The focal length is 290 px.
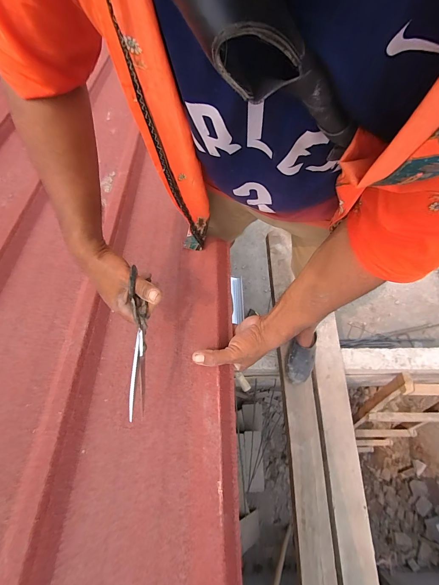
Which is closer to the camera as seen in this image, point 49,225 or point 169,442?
point 169,442

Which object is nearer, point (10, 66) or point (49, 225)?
point (10, 66)

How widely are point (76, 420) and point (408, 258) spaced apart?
525 millimetres

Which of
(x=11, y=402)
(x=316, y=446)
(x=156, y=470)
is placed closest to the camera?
(x=156, y=470)

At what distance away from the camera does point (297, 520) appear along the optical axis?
1006mm

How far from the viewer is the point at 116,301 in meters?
0.441

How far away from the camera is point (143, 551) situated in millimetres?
380

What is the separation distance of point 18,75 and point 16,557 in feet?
1.919

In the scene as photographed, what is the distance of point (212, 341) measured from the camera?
0.508 metres

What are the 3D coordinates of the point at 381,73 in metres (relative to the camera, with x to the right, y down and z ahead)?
(0.095, -0.129, 0.169)

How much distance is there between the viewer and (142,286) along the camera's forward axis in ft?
1.334

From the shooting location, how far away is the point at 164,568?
14.68 inches

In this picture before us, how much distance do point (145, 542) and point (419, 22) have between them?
56.7 centimetres

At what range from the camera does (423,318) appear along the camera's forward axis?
1725 mm

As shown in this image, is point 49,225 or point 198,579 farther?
point 49,225

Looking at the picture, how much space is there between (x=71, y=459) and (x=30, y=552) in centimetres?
10.6

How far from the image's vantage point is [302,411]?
1099 millimetres

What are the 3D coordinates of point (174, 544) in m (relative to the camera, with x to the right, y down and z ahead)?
(-0.061, 0.340, 0.385)

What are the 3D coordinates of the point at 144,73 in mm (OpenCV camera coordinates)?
(-66, -194, 253)

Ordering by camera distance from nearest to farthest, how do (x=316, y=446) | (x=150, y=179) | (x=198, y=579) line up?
(x=198, y=579) < (x=150, y=179) < (x=316, y=446)

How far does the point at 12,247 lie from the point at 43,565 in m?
0.609

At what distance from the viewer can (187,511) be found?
0.404 m

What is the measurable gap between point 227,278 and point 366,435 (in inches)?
83.37
